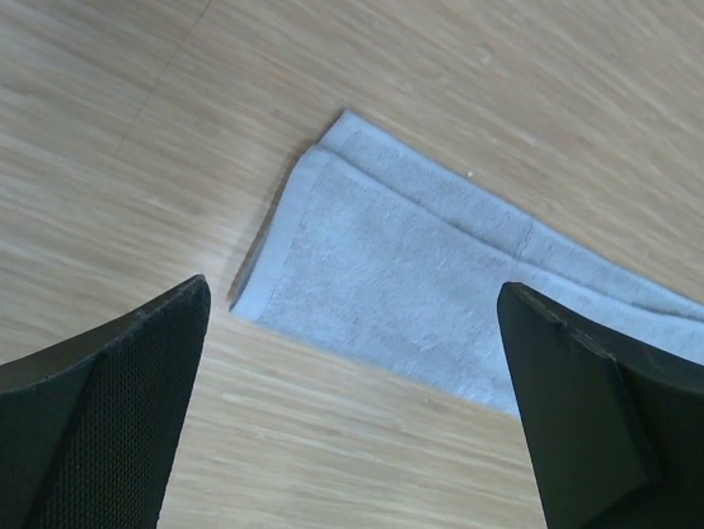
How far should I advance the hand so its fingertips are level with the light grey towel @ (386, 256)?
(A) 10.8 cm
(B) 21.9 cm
A

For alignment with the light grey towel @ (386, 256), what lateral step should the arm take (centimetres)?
Right by 1.5 cm.

